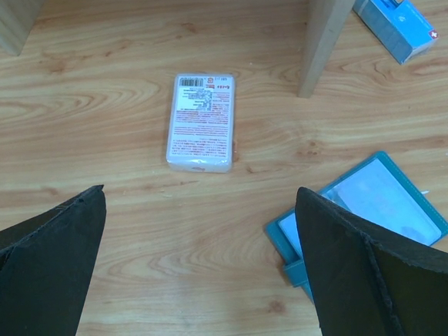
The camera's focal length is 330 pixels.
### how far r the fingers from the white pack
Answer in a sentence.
The separation between the fingertips and the white pack measures 212 mm.

